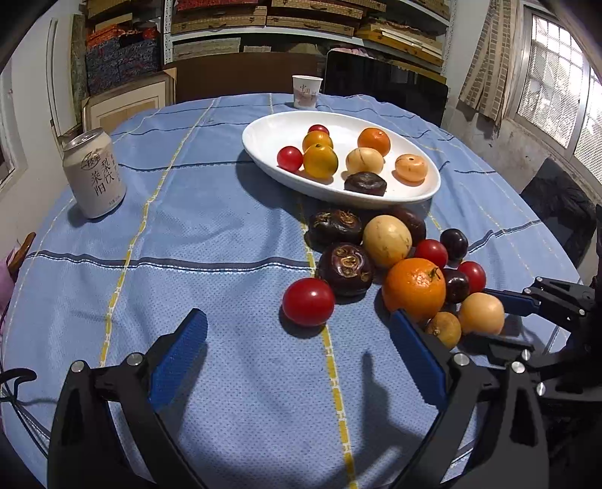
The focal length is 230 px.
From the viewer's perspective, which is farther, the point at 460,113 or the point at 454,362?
the point at 460,113

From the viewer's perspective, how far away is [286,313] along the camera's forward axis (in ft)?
0.429

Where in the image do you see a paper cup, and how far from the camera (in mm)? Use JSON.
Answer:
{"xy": [307, 91], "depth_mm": 447}

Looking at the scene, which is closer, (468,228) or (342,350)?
(342,350)

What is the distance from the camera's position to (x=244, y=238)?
186 mm

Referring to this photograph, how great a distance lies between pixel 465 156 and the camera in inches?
16.19

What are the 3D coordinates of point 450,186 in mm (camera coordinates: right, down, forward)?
(234, -95, 288)

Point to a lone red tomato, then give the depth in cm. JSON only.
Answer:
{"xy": [309, 301], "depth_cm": 12.6}

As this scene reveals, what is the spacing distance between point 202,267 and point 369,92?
4.850ft

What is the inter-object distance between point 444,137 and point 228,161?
1.863ft

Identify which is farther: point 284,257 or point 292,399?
point 284,257

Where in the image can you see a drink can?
[94, 173]

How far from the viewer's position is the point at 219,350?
12.3 cm

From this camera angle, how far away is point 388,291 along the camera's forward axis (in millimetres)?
140

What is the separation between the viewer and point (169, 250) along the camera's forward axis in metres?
0.168

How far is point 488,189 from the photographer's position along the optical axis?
1.070 ft

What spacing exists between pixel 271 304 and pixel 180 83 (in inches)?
54.65

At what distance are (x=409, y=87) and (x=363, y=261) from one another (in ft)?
5.360

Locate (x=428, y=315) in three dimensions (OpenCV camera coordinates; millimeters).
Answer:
(83, 43, 127)

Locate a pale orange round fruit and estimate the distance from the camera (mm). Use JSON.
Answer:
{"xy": [481, 314], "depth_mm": 118}

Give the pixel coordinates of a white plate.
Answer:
(263, 149)

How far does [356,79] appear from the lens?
1080mm
